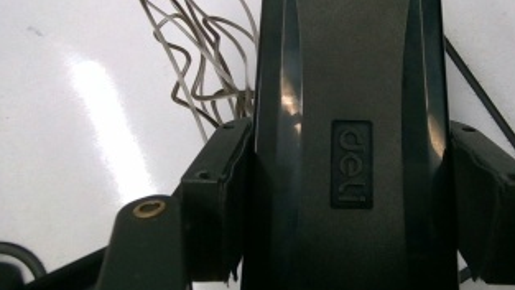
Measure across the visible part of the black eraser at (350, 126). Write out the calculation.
Actual size: about 4.3 cm
Opposite edges: (255, 128), (446, 126)
Size in the image = sqrt((446 - 255)^2 + (128 - 126)^2) = 191 px
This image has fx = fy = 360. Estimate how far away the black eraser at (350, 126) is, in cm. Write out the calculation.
Distance from the camera = focal length * actual size / size in the image = 360 * 4.3 / 191 = 8.1 cm
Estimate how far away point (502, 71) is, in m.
0.138
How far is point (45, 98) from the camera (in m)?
0.129
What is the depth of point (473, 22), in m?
0.144
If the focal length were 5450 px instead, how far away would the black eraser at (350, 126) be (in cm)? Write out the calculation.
Distance from the camera = focal length * actual size / size in the image = 5450 * 4.3 / 191 = 122.7 cm
